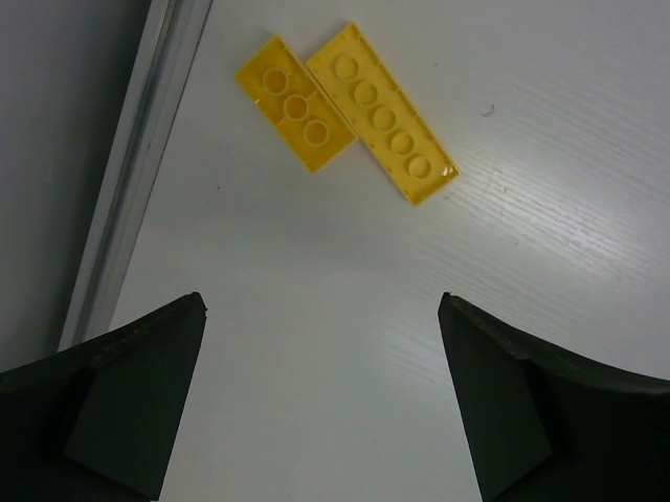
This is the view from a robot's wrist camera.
The actual distance between the long lego at (382,113) and the short lego at (296,105) is close to 4.6 centimeters.
From the viewpoint of this photo, the short lego at (296,105) is 21.2 centimeters away.
The distance of the table at (314,261) from pixel (124,43) is about 17.5 centimeters.
